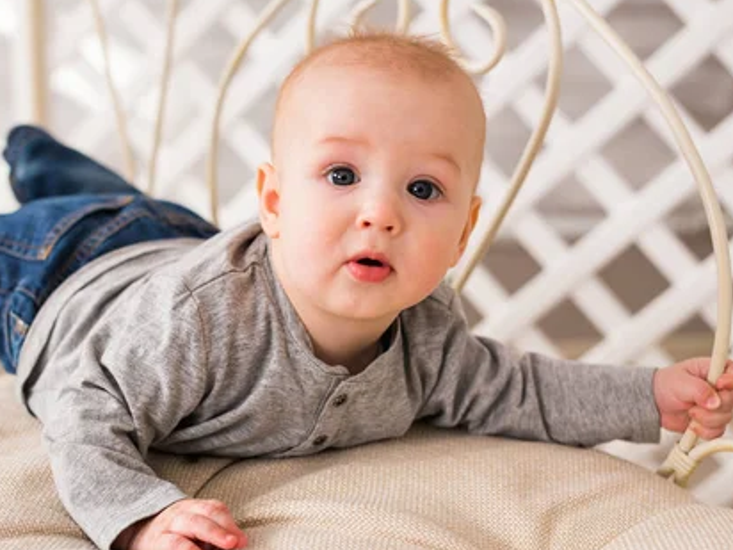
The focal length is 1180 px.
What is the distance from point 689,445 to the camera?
99cm

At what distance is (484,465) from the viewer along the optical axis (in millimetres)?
920

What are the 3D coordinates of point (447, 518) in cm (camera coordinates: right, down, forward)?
(6, 17, 84)

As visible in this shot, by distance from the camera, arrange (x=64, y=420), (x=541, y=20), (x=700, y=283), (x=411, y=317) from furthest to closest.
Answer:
(x=541, y=20) → (x=700, y=283) → (x=411, y=317) → (x=64, y=420)

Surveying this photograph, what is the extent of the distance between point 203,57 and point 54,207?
44.7 inches

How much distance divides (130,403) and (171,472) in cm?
8

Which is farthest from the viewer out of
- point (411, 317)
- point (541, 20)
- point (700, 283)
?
point (541, 20)

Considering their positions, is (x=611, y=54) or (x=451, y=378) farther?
(x=611, y=54)

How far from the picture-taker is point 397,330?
99cm

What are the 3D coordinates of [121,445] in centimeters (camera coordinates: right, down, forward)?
(-18, 12, 84)

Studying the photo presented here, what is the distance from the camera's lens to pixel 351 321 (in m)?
0.94

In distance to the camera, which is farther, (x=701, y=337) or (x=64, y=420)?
(x=701, y=337)

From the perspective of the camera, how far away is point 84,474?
81 centimetres

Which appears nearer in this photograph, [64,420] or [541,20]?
[64,420]

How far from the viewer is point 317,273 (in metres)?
0.87

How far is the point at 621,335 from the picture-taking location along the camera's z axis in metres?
1.65

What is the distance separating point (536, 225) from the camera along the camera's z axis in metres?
1.73

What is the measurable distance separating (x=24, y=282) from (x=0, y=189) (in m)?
1.02

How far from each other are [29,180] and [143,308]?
1.63 ft

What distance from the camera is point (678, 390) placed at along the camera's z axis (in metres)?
1.00

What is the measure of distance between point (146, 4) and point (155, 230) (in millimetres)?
1152

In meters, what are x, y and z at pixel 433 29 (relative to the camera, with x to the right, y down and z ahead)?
(0.10, -0.36, 1.72)

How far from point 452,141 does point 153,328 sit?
0.89ft
